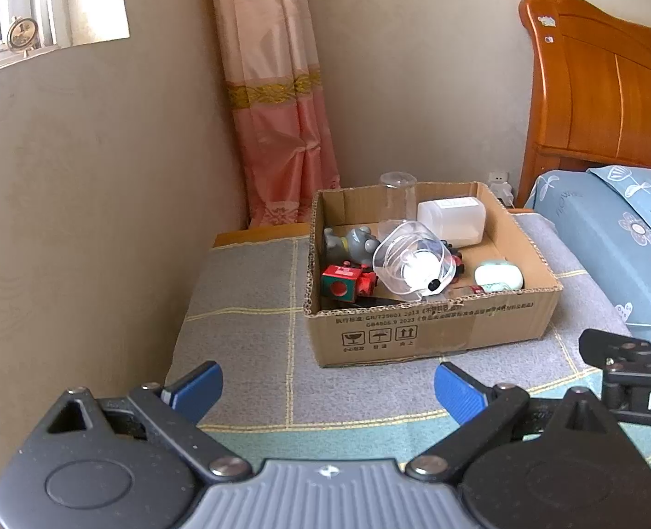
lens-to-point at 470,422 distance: 0.07m
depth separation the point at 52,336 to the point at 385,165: 0.91m
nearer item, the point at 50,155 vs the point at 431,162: The point at 50,155
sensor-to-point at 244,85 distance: 0.68m
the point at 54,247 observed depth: 0.25m
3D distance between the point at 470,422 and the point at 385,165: 1.15m
